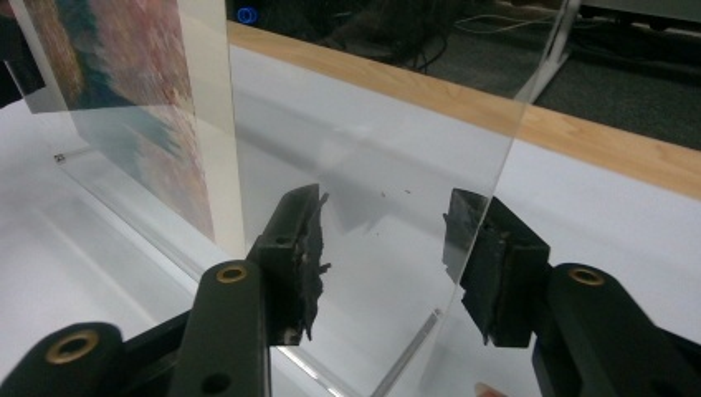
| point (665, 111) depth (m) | 1.235 |
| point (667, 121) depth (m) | 1.202 |
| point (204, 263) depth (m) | 0.256 |
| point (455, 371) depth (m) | 0.198 |
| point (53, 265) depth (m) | 0.271 |
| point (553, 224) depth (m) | 0.254 |
